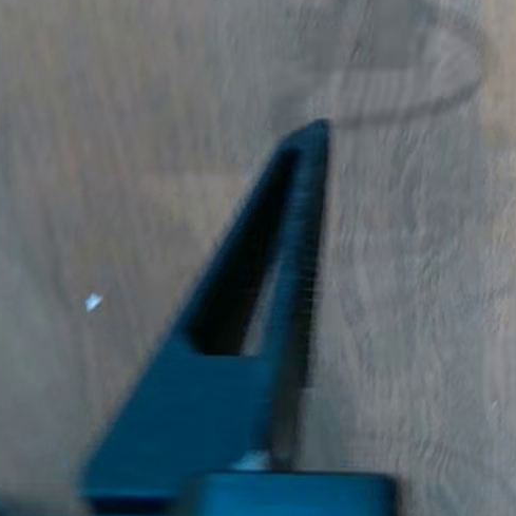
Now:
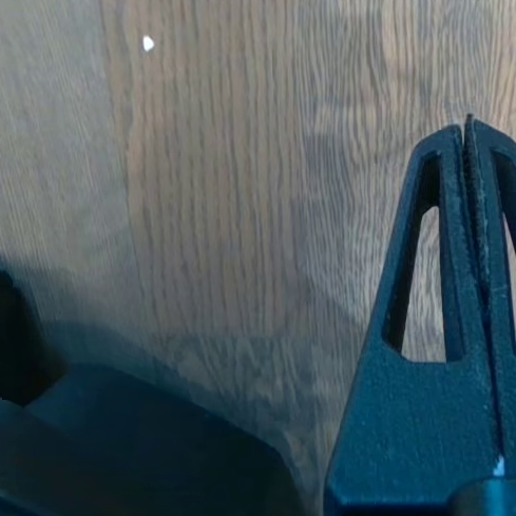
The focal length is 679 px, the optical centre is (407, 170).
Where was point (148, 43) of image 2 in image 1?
[93, 301]
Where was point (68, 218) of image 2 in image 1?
[34, 457]
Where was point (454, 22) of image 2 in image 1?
[436, 263]
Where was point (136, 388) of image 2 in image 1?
out of view
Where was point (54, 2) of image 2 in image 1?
out of view
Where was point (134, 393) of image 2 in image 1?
out of view
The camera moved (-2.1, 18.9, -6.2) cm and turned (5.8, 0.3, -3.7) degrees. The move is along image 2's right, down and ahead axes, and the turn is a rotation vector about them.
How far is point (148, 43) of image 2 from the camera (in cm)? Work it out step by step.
In image 1: (93, 301)
Lens distortion: small
Corrected for the turn = (93, 301) rotated by (-5.8, -0.3, 3.7) degrees = (71, 353)
Shift in y = 353 - 43 = 310 px
Pixels from centre = 353 - 170 = 183 px
Depth = (focal length × move down - pixels from centre × move ahead) / shift = (679 × 18.9 - 183 × (-6.2)) / 310 = (12833.1 - (-1134.6)) / 310 = 13967.7 / 310 = 45.1 cm
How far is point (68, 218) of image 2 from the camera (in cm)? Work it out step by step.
In image 1: (34, 457)
Lens distortion: small
Corrected for the turn = (34, 457) rotated by (-5.8, -0.3, 3.7) degrees = (-10, 516)
Shift in y = 516 - 218 = 298 px
Pixels from centre = 516 - 170 = 346 px
Depth = (focal length × move down - pixels from centre × move ahead) / shift = (679 × 18.9 - 346 × (-6.2)) / 298 = (12833.1 - (-2145.2)) / 298 = 14978.3 / 298 = 50.3 cm
